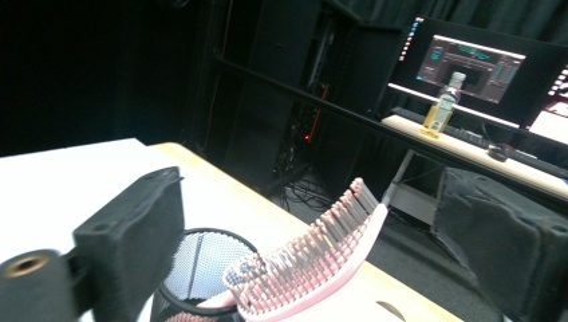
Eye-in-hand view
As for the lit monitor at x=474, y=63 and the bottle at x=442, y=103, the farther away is the lit monitor.
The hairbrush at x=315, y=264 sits 0.16 m from the camera.
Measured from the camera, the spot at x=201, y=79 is 1.39 m away.
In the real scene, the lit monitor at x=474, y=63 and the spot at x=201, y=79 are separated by 1.25 m, point to point.
